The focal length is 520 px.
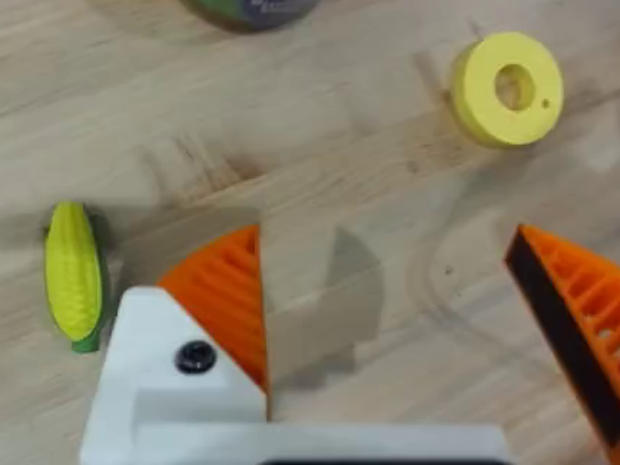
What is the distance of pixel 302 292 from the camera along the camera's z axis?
38.0cm

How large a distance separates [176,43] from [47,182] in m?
0.139

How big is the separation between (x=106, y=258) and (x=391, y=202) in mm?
218

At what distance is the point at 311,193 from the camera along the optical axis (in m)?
0.396

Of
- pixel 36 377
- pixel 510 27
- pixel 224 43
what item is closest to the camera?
pixel 36 377

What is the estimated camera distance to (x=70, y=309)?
296mm

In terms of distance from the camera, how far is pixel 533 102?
448 mm

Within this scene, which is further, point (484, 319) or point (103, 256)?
point (484, 319)

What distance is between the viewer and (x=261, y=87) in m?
0.399

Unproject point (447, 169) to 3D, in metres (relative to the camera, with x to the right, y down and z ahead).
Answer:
(0.111, -0.051, 0.439)

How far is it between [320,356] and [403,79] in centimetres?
23.5

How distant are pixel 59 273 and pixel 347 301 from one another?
201 millimetres

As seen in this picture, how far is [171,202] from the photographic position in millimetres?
361

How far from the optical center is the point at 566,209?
47.1 cm

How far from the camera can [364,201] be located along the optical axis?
1.343 ft

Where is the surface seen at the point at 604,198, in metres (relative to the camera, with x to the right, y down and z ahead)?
(0.258, -0.030, 0.486)

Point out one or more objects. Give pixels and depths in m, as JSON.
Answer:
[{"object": "yellow-and-green vegetable", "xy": [73, 271], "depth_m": 0.301}]

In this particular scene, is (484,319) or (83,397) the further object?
(484,319)
